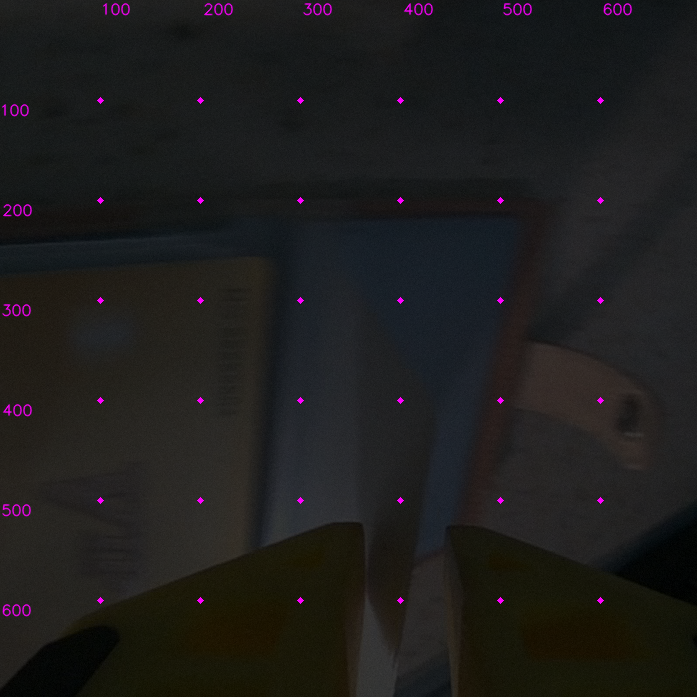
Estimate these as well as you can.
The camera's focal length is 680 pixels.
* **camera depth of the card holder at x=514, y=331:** 18.9cm
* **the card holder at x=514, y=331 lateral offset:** right 3.0cm
